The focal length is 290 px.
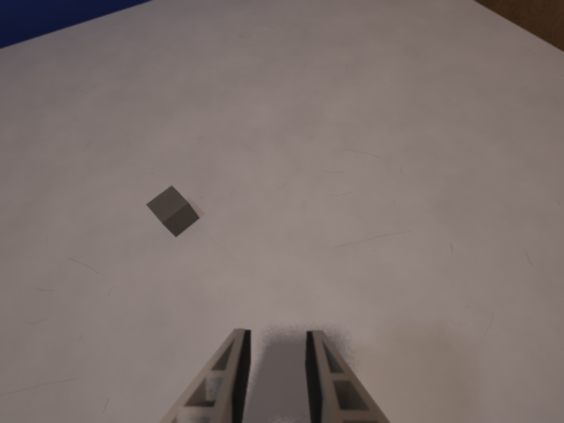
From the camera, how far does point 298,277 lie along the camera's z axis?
8.74 inches

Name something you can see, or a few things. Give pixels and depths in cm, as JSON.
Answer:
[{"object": "block", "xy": [173, 211], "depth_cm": 23.5}]

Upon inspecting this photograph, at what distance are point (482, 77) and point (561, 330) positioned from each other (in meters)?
0.25

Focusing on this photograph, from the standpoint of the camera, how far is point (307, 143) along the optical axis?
290 mm

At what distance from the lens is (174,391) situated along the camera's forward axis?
192 mm

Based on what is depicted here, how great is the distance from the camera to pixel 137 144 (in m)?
0.32

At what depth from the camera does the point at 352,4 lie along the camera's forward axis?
1.354 ft

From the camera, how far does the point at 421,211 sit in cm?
23.8

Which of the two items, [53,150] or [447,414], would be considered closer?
[447,414]

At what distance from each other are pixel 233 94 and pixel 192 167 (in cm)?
11.1

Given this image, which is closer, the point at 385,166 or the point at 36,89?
the point at 385,166

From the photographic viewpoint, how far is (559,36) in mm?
377

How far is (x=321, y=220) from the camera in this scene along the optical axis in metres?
0.24

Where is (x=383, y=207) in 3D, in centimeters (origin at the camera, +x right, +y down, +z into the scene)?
(8.4, -0.3, 24.4)

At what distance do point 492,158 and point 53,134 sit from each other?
46.1 centimetres

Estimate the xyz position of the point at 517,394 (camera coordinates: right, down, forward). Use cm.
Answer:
(13.7, 10.7, 17.1)

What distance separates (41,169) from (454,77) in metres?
0.45
